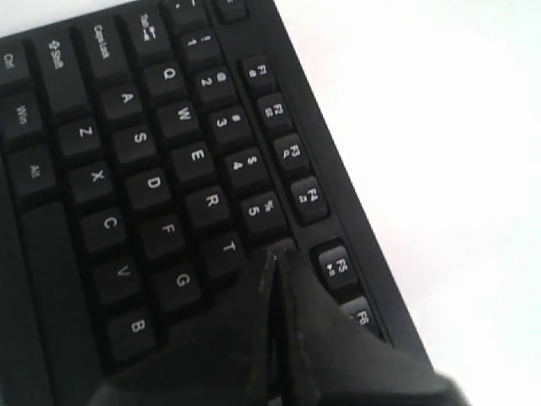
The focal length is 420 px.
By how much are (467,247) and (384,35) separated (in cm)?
11.2

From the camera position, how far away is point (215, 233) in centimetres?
15.9

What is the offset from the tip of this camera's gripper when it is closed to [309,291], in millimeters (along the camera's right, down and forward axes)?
(7, -11, -29)

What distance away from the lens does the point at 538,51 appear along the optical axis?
218mm

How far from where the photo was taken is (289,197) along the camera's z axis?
16.4 cm

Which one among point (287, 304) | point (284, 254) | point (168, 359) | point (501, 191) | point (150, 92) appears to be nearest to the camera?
point (168, 359)

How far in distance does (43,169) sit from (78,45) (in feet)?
0.184

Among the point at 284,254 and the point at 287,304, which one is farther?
the point at 284,254

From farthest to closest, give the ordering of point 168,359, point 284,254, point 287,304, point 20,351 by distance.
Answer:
point 20,351
point 284,254
point 287,304
point 168,359

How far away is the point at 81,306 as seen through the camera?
0.486 feet

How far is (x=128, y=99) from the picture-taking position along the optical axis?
0.171 meters

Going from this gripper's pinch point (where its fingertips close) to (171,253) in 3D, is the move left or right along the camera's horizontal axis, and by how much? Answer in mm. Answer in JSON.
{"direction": "left", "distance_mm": 38}

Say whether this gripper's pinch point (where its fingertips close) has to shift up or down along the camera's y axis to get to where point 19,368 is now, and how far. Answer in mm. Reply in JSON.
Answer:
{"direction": "down", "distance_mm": 29}

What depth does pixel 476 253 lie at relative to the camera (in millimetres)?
187

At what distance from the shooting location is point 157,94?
172 millimetres

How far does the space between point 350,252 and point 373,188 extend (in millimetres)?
43

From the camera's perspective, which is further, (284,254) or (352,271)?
(352,271)

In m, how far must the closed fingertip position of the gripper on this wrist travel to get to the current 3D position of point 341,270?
0.044

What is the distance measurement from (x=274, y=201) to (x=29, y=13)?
15.0 centimetres

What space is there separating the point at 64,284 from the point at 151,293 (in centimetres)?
3.1

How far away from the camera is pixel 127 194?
160 mm

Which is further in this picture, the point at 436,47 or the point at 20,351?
the point at 436,47

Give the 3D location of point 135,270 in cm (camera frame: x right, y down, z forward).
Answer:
(-4.9, 3.0, 15.2)

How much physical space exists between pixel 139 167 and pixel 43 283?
0.175 feet

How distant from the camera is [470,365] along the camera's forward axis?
0.174 metres

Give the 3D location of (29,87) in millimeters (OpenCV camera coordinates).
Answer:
(-99, -40, 172)

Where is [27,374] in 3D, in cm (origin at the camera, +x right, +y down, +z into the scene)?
(-8.3, 6.4, 14.3)
